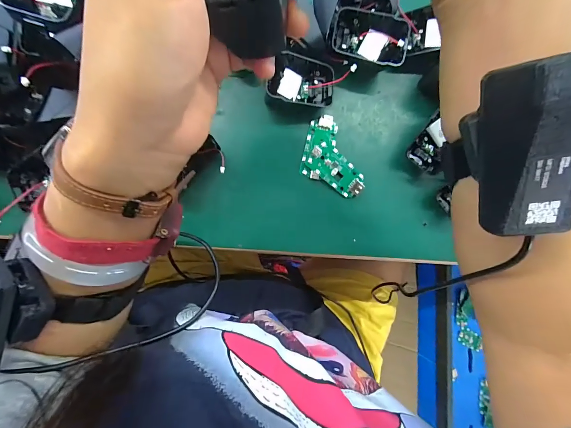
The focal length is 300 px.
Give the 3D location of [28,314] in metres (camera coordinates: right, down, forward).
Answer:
(-0.128, 0.050, 0.148)

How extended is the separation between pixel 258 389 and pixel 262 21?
169 mm

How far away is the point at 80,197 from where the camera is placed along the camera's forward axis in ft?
0.416

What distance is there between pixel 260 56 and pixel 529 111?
0.113 metres

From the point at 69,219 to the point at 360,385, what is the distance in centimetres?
21.1

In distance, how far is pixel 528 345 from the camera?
0.545ft

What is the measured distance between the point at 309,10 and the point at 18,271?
0.952ft

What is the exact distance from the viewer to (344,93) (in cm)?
31.2

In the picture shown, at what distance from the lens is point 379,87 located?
1.040 ft

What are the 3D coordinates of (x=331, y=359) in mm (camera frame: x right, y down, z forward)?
(38, 121, 246)

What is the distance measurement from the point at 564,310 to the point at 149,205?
221 millimetres

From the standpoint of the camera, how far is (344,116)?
31.0cm

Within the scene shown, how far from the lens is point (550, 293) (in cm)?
16.3

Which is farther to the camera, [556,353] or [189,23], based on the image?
[556,353]

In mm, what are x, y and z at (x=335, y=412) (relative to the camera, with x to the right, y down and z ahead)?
(27, 108, 162)

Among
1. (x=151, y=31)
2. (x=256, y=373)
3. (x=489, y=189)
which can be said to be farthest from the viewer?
(x=256, y=373)

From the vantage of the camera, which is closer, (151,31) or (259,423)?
(151,31)

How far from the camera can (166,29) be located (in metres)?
0.097

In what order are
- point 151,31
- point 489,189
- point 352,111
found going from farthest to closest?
point 352,111 > point 489,189 > point 151,31

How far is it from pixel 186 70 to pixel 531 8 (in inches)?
5.71

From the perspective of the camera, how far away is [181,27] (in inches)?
3.94

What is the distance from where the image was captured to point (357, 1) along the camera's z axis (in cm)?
29.9

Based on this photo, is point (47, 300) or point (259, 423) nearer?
point (259, 423)
